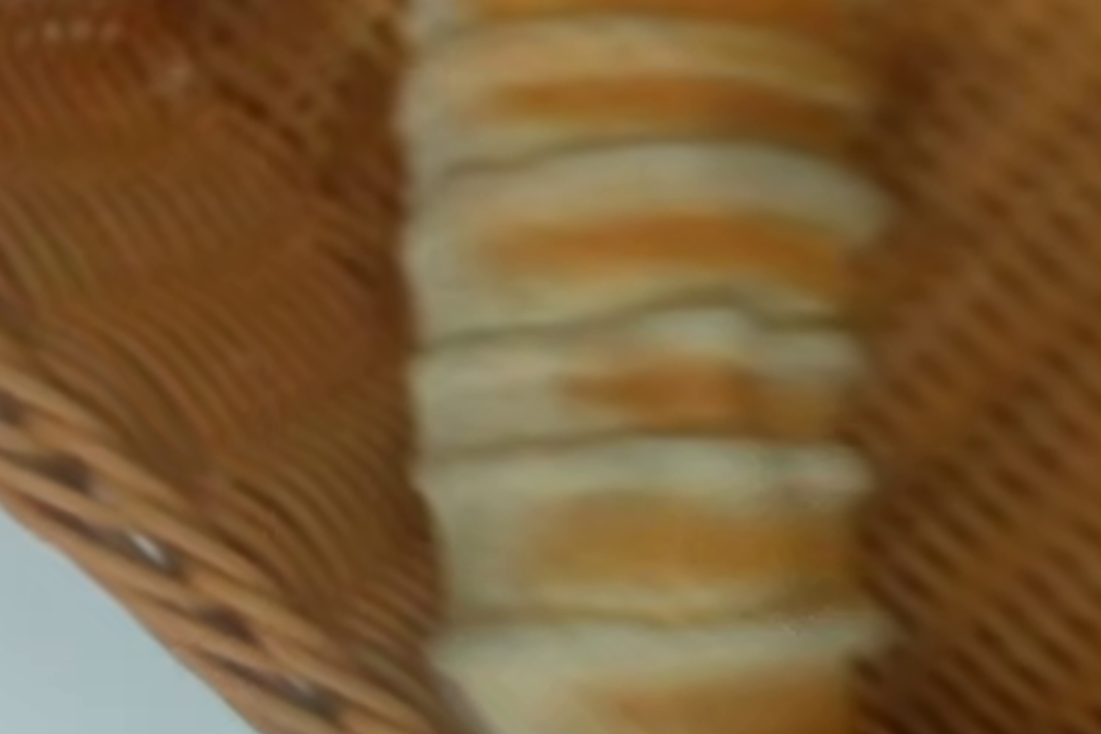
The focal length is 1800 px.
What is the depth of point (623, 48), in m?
0.215
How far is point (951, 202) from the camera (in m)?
0.272
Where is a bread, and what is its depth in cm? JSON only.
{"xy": [649, 217], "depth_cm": 21.5}
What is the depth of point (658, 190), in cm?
21.6
